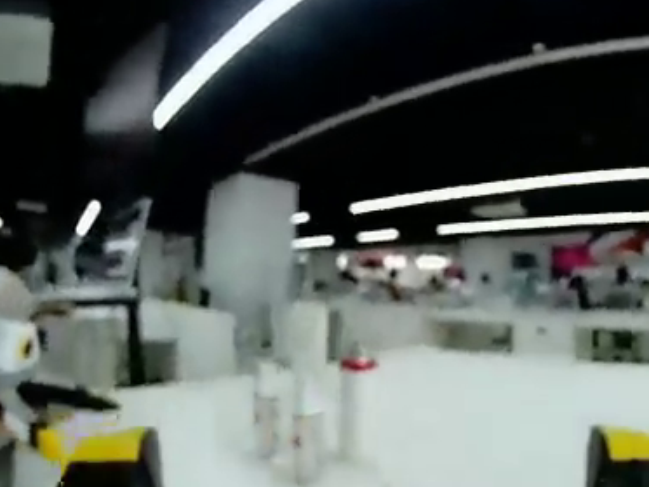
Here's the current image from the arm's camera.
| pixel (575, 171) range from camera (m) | 3.69 |
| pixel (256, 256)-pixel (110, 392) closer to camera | pixel (110, 392) |
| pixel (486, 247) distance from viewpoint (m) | 5.17 |
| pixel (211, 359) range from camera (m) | 2.10 |
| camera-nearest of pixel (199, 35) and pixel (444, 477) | pixel (444, 477) |
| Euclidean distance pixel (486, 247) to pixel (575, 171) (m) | 1.88 |
